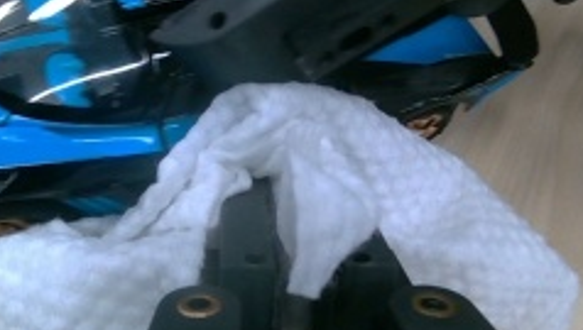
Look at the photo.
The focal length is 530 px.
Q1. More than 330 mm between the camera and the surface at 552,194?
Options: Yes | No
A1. No

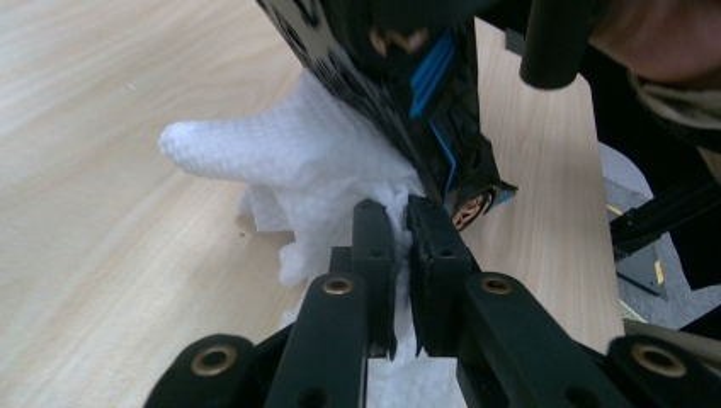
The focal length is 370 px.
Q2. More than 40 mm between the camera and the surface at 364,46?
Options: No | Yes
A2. Yes

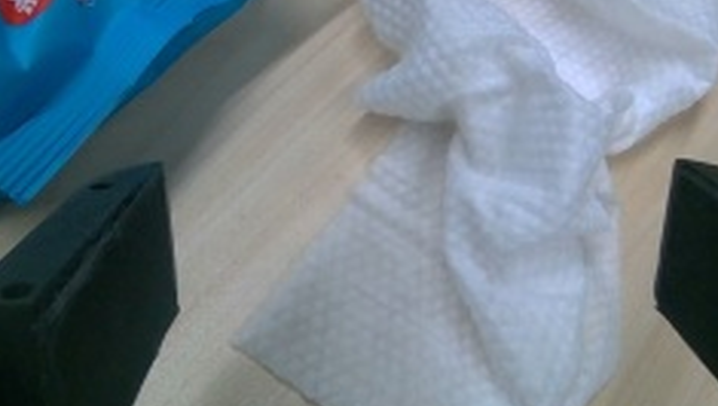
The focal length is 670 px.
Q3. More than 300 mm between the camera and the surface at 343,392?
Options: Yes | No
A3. No

